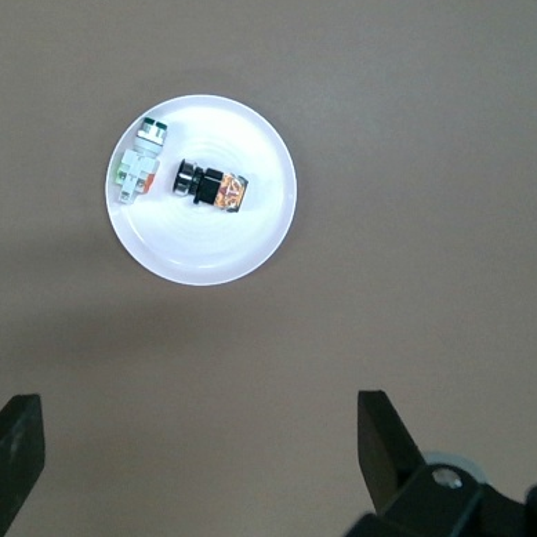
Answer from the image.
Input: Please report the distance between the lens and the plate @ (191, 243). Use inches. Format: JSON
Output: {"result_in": 21.1}
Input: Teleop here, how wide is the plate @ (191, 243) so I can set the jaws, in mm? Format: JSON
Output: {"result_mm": 184}
